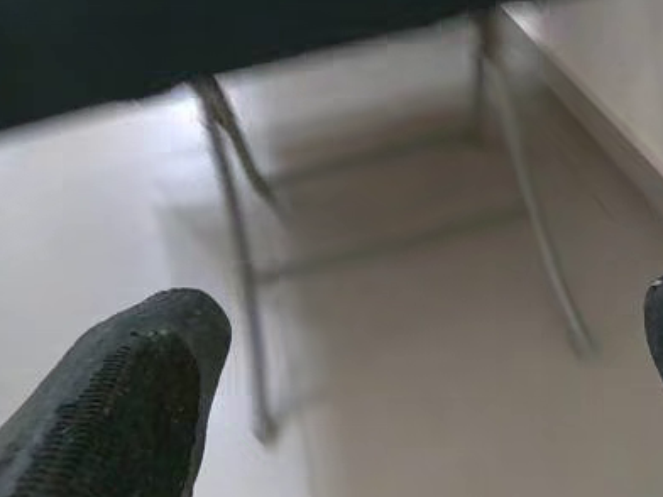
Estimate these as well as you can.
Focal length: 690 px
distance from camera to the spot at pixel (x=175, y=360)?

8.6 centimetres

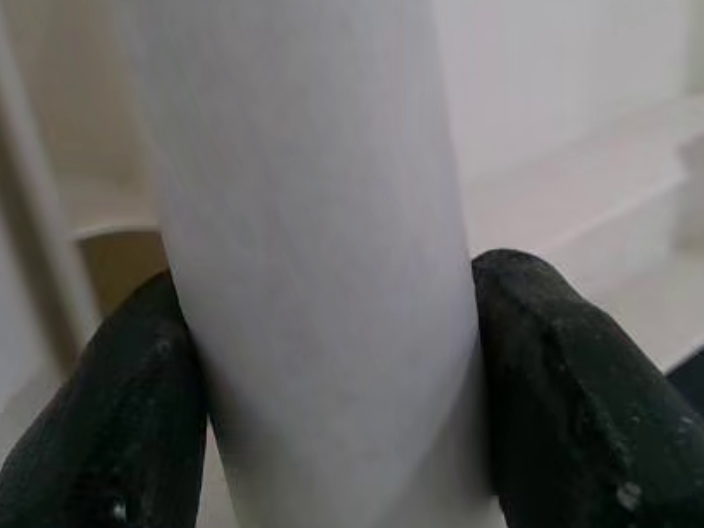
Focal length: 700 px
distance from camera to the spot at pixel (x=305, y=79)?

6.2 centimetres

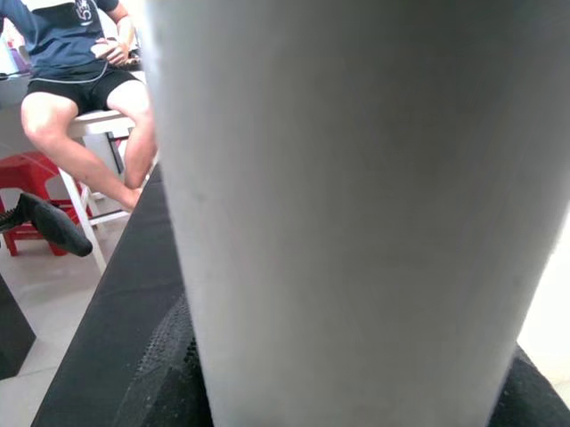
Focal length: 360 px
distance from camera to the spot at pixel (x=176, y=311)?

7.5 centimetres

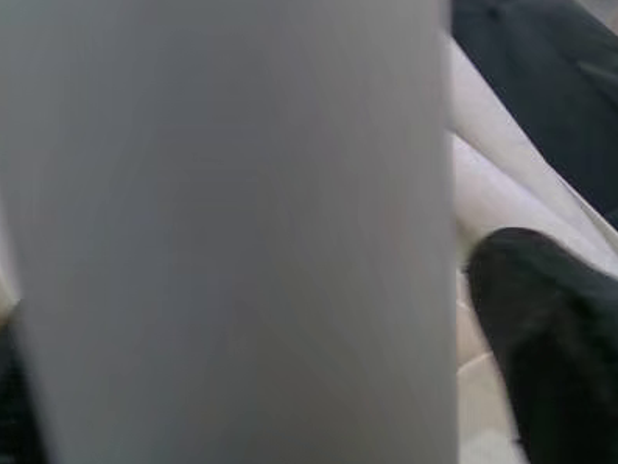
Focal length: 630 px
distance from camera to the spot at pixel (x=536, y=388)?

8.0 centimetres

